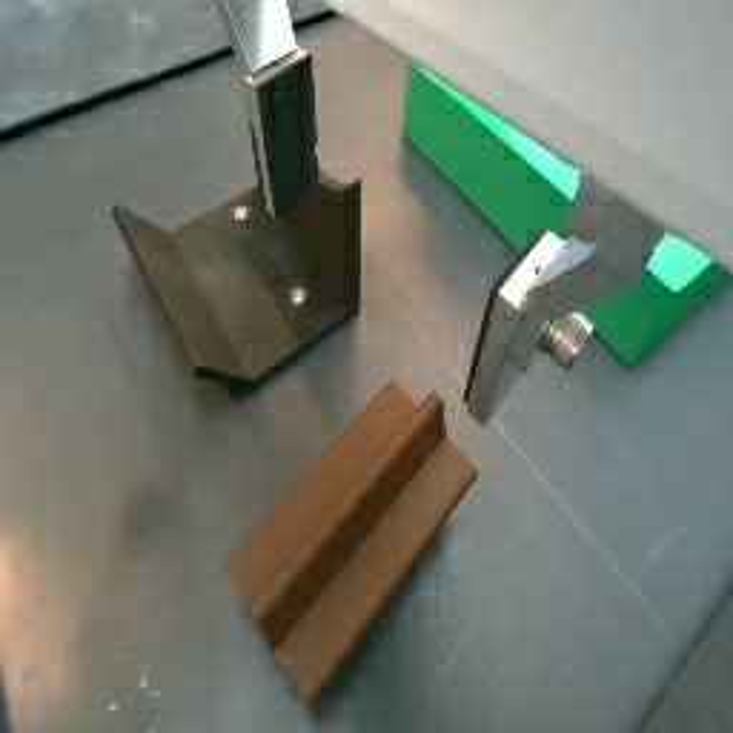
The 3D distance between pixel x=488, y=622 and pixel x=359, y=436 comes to 8.6 centimetres.
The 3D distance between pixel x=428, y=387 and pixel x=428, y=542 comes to 8.9 centimetres.
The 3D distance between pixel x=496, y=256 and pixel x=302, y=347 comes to 14.8 centimetres.
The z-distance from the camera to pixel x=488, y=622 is 20.1 centimetres.
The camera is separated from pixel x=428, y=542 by 18.4 centimetres.
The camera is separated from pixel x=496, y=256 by 31.4 centimetres.
